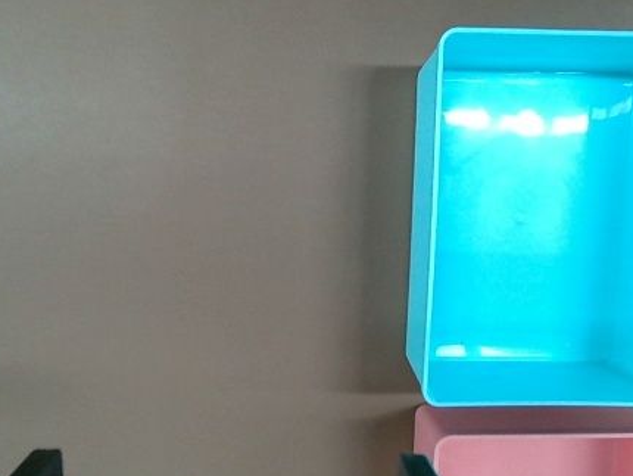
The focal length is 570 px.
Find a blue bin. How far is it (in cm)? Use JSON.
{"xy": [568, 142], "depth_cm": 57.1}
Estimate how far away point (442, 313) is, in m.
0.59
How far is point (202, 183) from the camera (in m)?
0.57
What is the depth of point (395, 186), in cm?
57.3
